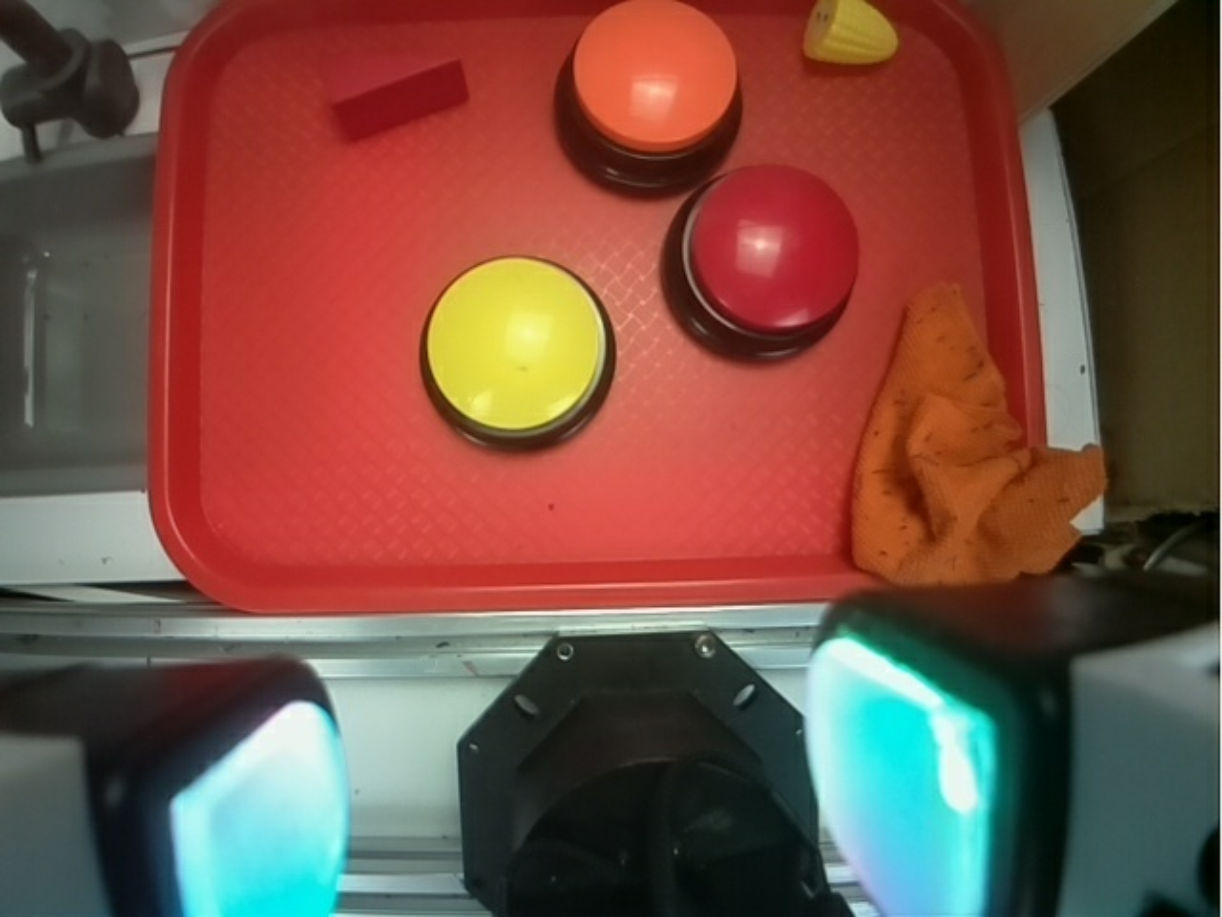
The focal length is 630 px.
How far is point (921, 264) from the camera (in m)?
0.291
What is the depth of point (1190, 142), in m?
0.240
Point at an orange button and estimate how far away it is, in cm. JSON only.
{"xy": [653, 77], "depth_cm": 25.6}
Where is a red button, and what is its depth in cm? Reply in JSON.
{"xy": [774, 249], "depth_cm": 25.4}
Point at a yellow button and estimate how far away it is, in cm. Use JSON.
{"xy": [514, 348], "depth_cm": 25.1}
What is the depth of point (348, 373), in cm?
28.6
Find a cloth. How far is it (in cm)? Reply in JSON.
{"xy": [946, 469], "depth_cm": 26.3}
